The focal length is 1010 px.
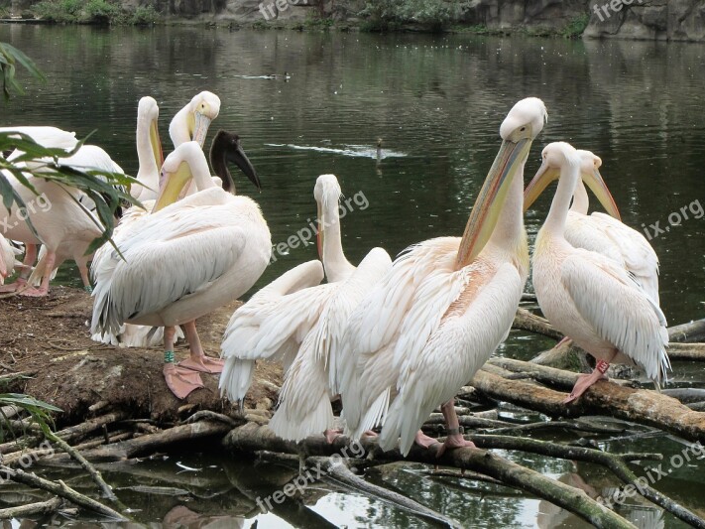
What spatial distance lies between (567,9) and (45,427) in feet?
143

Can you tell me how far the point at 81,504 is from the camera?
163 inches

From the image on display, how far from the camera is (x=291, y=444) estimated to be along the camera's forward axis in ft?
15.8

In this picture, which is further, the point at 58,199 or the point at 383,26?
the point at 383,26

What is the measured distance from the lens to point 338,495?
16.8 ft

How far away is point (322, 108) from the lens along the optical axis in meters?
22.9

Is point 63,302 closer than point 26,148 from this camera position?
No

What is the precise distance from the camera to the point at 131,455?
5.03 meters

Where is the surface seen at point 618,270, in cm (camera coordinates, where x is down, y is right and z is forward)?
(3, 149, 569)

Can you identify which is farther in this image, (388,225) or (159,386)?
(388,225)

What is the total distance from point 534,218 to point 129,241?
7.21 m

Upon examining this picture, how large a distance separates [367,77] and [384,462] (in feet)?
82.7

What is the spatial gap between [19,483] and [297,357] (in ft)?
5.12

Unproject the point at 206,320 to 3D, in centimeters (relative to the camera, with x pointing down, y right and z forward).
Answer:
(38, -100, 692)

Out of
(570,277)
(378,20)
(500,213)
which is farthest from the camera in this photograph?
(378,20)

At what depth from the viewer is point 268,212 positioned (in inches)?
491

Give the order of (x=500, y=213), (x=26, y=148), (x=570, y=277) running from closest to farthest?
(x=26, y=148)
(x=500, y=213)
(x=570, y=277)

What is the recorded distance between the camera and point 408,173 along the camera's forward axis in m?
15.3

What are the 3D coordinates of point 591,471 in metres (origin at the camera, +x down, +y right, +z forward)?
(1.14, 1.32, 5.58)

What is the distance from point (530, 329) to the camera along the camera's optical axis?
22.2ft

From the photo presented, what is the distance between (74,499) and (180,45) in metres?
37.1

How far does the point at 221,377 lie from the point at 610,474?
2.21 meters

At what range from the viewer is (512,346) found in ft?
25.0
